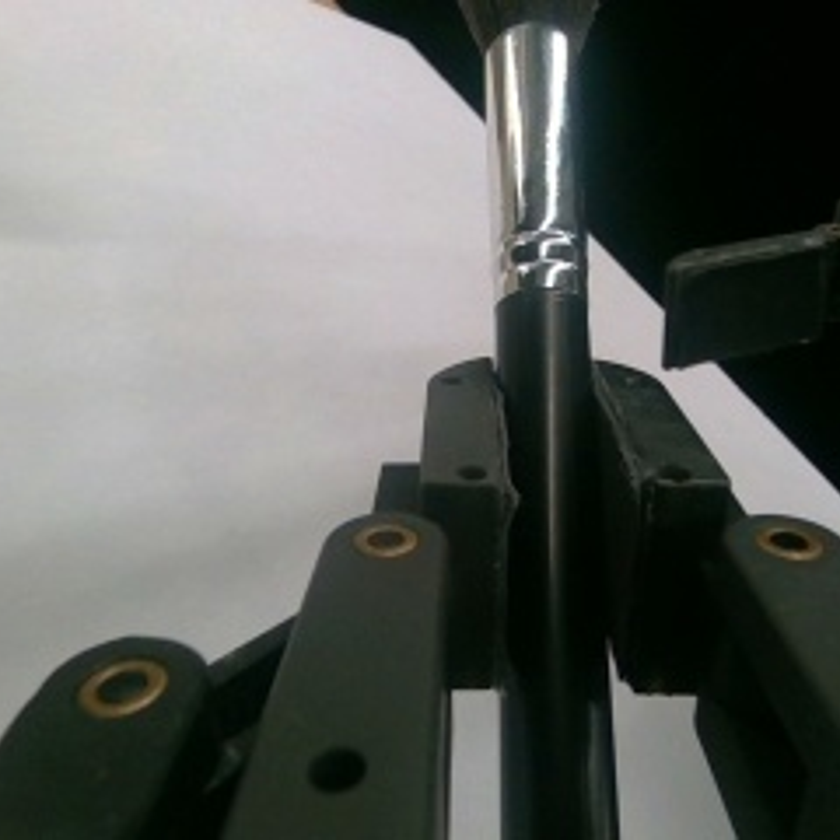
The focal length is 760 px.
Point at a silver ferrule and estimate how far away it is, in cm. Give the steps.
Position in the image: (530, 145)
Opposite edges: (490, 162), (570, 158)
Span in pixels = sqrt((570 - 490)^2 + (162 - 158)^2) = 80 px
True span: about 1.0 cm
Depth = focal length * true span / span in pixels = 760 * 1.0 / 80 = 9.5 cm
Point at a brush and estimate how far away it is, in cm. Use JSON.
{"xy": [568, 624], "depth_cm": 7.9}
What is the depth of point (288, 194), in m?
0.289
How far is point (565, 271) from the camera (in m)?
0.091
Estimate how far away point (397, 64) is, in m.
0.488
